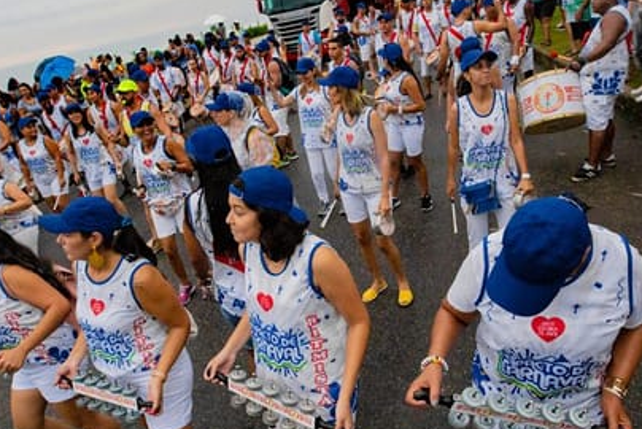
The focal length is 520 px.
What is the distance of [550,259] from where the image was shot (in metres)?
1.59

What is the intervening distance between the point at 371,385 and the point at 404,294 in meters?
1.05

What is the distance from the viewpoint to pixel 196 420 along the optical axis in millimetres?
4077

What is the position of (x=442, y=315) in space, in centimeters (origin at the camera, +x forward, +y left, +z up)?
(224, -52, -43)

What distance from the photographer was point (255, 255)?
2.54 meters

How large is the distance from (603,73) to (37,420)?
626cm

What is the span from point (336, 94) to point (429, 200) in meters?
2.44

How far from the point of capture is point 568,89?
525 cm

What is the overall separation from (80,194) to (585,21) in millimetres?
10607

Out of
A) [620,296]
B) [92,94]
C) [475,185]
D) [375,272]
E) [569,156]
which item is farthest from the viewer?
[92,94]

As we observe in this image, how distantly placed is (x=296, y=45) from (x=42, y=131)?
11281mm

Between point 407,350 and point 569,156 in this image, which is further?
point 569,156

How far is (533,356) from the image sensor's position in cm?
200

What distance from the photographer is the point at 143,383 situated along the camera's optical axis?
2.94m

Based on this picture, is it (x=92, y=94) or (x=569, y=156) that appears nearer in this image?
(x=569, y=156)

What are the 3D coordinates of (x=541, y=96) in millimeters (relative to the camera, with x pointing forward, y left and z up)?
(5352, -2352, 1264)

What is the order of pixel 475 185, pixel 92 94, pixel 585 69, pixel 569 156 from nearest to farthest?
1. pixel 475 185
2. pixel 585 69
3. pixel 569 156
4. pixel 92 94

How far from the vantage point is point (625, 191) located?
5.76m

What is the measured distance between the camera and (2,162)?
9497 mm

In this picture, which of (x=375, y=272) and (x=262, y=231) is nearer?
(x=262, y=231)

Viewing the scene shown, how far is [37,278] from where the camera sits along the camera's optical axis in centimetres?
320

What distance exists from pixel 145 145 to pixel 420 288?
10.2 feet

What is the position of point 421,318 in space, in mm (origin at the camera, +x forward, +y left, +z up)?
(4543, -882, -899)
